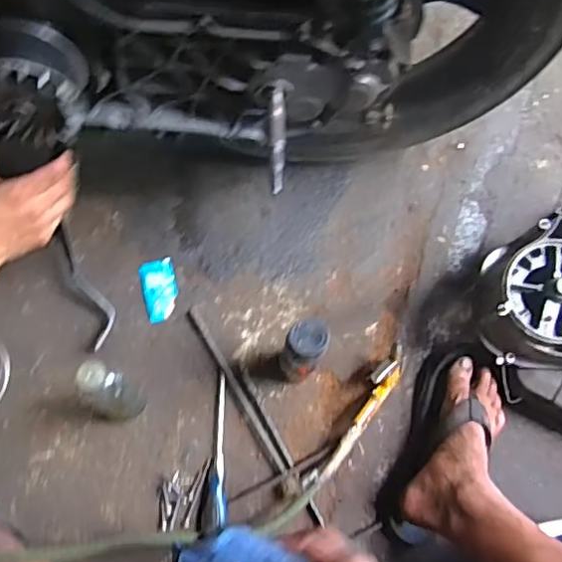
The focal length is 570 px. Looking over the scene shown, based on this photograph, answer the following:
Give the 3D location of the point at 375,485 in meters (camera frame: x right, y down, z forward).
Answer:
(0.133, 0.297, 0.782)

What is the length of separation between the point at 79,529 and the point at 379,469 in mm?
437

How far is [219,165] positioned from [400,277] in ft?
1.079

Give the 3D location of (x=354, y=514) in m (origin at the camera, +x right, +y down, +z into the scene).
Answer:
(0.103, 0.334, 0.764)

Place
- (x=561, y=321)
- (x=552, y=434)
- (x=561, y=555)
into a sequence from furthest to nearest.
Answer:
(x=552, y=434)
(x=561, y=321)
(x=561, y=555)

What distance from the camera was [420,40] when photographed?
1.054 metres

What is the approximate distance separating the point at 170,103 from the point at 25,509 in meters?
0.574

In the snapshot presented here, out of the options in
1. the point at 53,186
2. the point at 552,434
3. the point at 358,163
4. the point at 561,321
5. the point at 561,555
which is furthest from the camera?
the point at 358,163

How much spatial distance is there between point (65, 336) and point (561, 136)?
32.63 inches

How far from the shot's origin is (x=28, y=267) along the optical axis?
859mm

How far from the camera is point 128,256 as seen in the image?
0.876m

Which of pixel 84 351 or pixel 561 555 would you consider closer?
pixel 561 555

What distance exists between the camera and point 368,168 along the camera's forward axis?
0.952 metres

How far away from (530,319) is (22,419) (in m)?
0.709

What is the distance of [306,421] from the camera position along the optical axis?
31.91 inches

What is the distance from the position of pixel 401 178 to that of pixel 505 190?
0.162 meters

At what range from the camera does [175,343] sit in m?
0.835

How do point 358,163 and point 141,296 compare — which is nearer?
point 141,296

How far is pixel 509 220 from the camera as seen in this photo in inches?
37.04

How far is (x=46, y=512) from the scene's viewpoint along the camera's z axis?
0.739 meters

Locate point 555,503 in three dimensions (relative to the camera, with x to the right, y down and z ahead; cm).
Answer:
(38.3, 32.0, 78.7)

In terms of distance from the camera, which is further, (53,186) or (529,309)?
(529,309)

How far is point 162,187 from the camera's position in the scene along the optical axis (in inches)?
36.03
